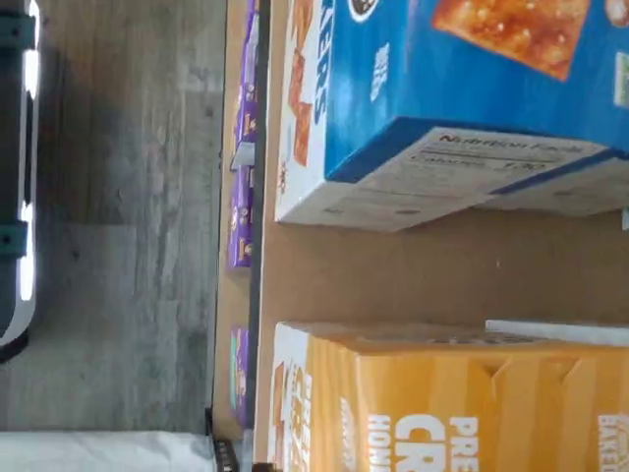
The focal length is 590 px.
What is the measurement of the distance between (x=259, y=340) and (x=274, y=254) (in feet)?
0.164

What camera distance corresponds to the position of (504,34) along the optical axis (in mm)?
136

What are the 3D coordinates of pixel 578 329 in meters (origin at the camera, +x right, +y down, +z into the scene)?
(0.116, 0.038, 0.271)

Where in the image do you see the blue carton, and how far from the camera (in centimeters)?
[461, 97], 13.4 centimeters

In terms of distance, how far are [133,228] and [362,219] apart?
0.796 m

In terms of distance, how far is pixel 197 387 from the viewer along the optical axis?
1.026 metres

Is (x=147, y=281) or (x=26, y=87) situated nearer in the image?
(x=26, y=87)

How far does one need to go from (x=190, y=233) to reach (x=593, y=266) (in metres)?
0.777

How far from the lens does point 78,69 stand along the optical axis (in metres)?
1.027

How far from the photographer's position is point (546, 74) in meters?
0.137

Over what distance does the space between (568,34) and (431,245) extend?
0.227 meters

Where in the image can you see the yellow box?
(453,403)

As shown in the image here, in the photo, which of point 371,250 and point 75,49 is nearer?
point 371,250

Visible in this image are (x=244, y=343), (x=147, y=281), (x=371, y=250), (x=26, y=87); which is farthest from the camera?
(x=147, y=281)

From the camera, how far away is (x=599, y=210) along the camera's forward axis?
0.351 m

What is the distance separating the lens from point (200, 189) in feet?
3.456

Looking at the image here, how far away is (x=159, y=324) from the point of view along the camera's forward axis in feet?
3.349

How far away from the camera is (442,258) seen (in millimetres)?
361

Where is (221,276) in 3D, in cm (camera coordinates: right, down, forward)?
(-16.8, 5.0, 98.0)
